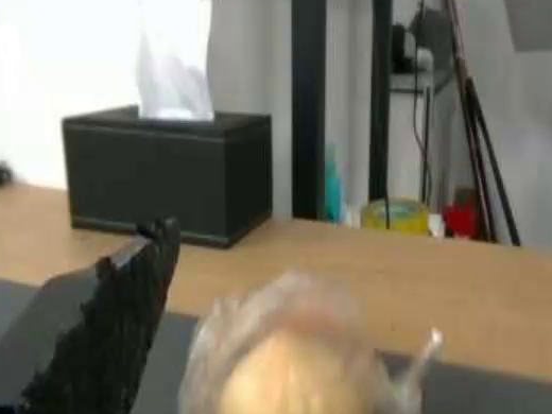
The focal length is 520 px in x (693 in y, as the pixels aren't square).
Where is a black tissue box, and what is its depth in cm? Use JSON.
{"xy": [136, 170], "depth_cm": 54.6}
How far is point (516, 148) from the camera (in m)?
2.656
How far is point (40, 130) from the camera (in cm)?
72.5
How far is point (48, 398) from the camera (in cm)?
8.0
